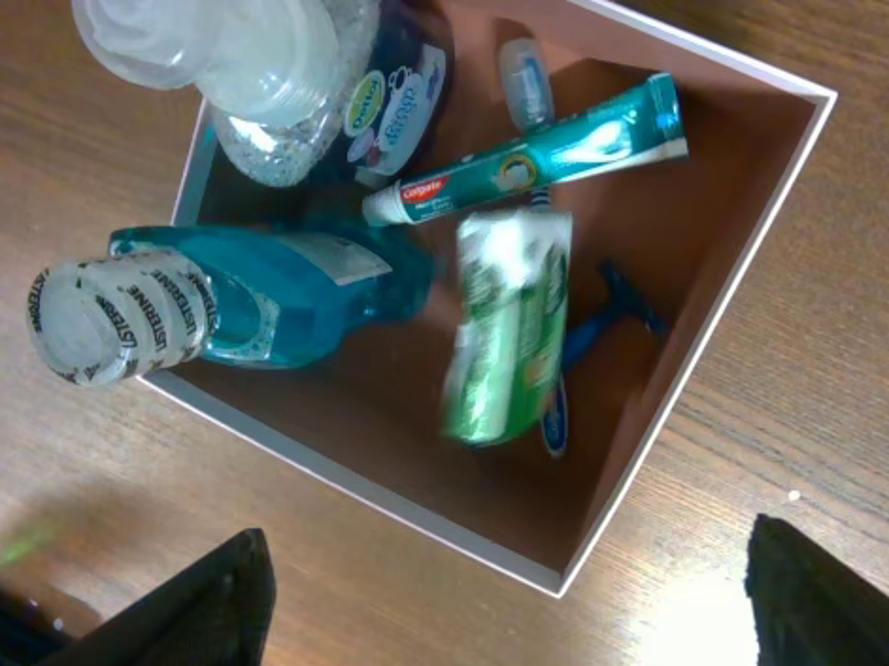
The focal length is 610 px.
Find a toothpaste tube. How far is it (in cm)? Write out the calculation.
Location: (627, 133)
Opposite edges: (395, 184), (678, 112)
Span in the image = sqrt((678 - 395)^2 + (184 - 112)^2) = 292 px
True span ≈ 12.6 cm
Distance from the camera = focal length * true span / span in the image = 610 * 12.6 / 292 = 26.3 cm
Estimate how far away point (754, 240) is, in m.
0.188
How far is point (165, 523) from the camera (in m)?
0.383
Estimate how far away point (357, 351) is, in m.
0.326
